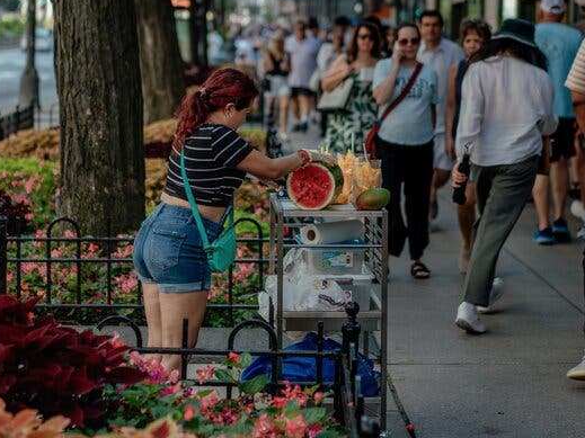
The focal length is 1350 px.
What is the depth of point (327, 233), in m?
5.957
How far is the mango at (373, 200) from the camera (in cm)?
586.3
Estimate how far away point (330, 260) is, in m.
6.047
